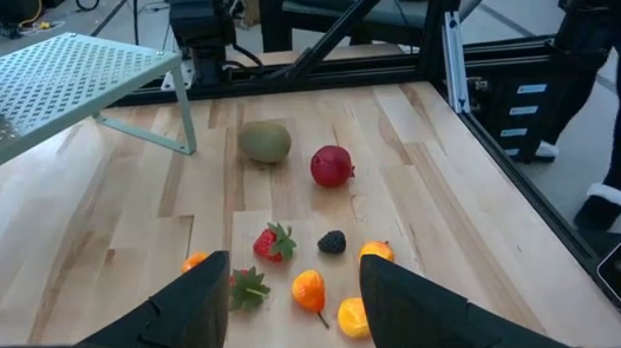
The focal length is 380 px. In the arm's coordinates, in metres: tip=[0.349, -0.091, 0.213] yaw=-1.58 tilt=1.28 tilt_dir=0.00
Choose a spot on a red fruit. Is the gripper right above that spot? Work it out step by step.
Red fruit: at (332, 169)
Where the gripper would land: below the picture
Gap right in the picture ≈ 0.063 m
Gap up in the picture ≈ 0.285 m
Picture right, in the arm's axes = (cos(yaw), sin(yaw)) = (cos(-1.58), sin(-1.58)) = (-0.009, -1.000)
Picture up, in the arm's axes = (-sin(yaw), cos(yaw)) = (1.000, -0.009)
Move = gap right * picture right + gap up * picture up = 0.063 * (-0.009, -1.000) + 0.285 * (1.000, -0.009) = (0.284, -0.066) m
New position = tip + move = (0.349, -0.091) + (0.284, -0.066) = (0.633, -0.157) m
Distance to move = sqrt(0.284^2 + (-0.066)^2) = 0.292 m
Lined up (within 0.02 m)? 0.292 >= 0.02, so no
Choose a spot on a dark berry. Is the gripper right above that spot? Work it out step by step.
Dark berry: at (332, 244)
Where the gripper would land: below the picture
Gap right in the picture ≈ 0.051 m
Gap up in the picture ≈ 0.190 m
Picture right, in the arm's axes = (cos(yaw), sin(yaw)) = (cos(-1.58), sin(-1.58)) = (-0.009, -1.000)
Picture up, in the arm's axes = (-sin(yaw), cos(yaw)) = (1.000, -0.009)
Move = gap right * picture right + gap up * picture up = 0.051 * (-0.009, -1.000) + 0.190 * (1.000, -0.009) = (0.190, -0.053) m
New position = tip + move = (0.349, -0.091) + (0.190, -0.053) = (0.539, -0.144) m
Distance to move = sqrt(0.190^2 + (-0.053)^2) = 0.197 m
Lined up (within 0.02 m)? 0.197 >= 0.02, so no
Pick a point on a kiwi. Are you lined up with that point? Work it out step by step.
Kiwi: at (263, 135)
Where the gripper would land: below the picture
Gap right in the picture ≈ -0.012 m
Gap up in the picture ≈ 0.348 m
Picture right, in the arm's axes = (cos(yaw), sin(yaw)) = (cos(-1.58), sin(-1.58)) = (-0.009, -1.000)
Picture up, in the arm's axes = (-sin(yaw), cos(yaw)) = (1.000, -0.009)
Move = gap right * picture right + gap up * picture up = -0.012 * (-0.009, -1.000) + 0.348 * (1.000, -0.009) = (0.348, 0.009) m
New position = tip + move = (0.349, -0.091) + (0.348, 0.009) = (0.697, -0.082) m
Distance to move = sqrt(0.348^2 + 0.009^2) = 0.348 m
Lined up (within 0.02 m)? 0.348 >= 0.02, so no
